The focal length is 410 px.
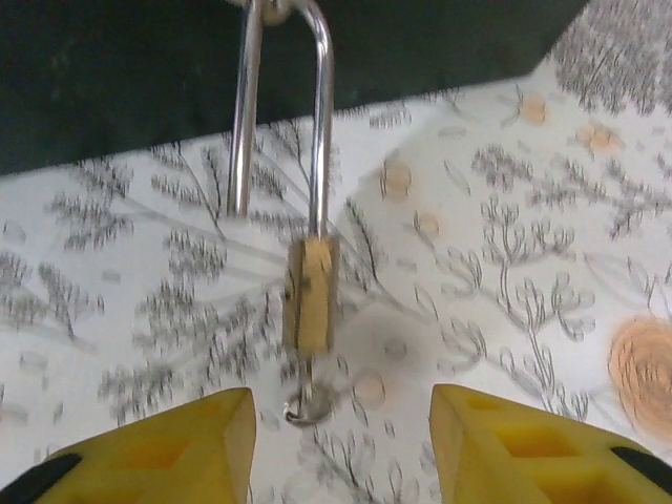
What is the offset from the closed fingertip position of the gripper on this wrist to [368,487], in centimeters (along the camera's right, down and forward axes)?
(0.6, 2.5, 1.2)

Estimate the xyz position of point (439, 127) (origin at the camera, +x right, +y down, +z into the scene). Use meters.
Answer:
(0.037, -0.045, 0.150)

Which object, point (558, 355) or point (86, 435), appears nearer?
point (86, 435)

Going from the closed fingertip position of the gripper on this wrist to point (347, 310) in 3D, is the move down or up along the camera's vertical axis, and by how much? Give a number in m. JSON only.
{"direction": "up", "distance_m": 0.018}

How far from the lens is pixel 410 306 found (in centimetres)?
12.4

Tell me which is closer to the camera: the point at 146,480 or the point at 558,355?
the point at 146,480

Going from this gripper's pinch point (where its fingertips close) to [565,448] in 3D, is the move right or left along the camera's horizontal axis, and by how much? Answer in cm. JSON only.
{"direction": "right", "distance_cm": 3.6}

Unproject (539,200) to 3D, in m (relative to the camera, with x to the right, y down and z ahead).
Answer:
(0.072, -0.019, 0.146)

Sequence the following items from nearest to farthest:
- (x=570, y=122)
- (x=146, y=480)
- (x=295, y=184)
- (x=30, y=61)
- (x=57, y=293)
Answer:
(x=146, y=480), (x=30, y=61), (x=57, y=293), (x=295, y=184), (x=570, y=122)

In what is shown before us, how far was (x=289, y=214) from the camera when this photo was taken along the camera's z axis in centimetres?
12.8

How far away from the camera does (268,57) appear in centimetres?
10.9

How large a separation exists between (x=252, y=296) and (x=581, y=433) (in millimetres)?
84

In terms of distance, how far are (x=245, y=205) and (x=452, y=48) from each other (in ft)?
0.311

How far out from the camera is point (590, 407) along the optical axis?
0.122 meters

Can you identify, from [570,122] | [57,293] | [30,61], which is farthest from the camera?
[570,122]

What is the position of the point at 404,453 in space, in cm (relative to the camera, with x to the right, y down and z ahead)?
(1.8, 5.4, 10.9)

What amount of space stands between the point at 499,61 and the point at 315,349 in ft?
0.411

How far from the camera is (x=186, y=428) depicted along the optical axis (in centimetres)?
7.3

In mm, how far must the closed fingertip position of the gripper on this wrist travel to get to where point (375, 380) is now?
23

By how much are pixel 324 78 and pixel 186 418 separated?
0.077m

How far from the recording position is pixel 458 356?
0.121 metres

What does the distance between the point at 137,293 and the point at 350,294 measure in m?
0.060

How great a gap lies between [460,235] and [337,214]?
41 mm

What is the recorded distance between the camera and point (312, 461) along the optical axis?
0.344ft

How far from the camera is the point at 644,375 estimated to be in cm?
12.9

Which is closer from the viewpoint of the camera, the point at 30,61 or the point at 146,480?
the point at 146,480

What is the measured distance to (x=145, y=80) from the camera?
10.1 cm
